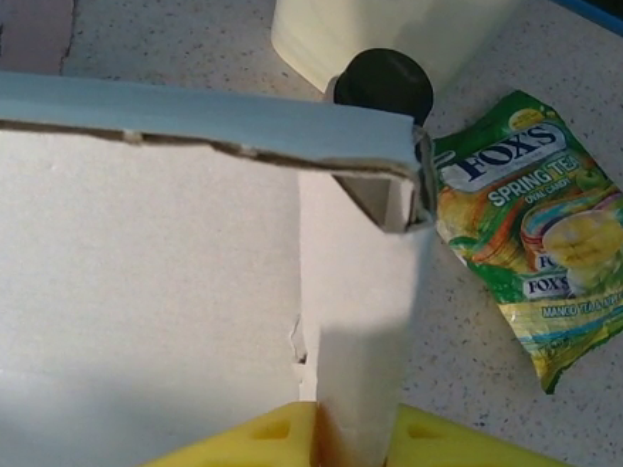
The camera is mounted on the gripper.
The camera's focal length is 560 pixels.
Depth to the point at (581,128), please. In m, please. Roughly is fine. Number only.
0.40
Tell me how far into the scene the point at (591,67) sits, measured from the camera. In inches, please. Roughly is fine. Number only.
17
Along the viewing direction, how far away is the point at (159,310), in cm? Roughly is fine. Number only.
13
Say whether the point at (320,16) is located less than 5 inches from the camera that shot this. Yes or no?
No.
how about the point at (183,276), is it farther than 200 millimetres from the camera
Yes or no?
No.
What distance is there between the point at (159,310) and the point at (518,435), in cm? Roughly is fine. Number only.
25
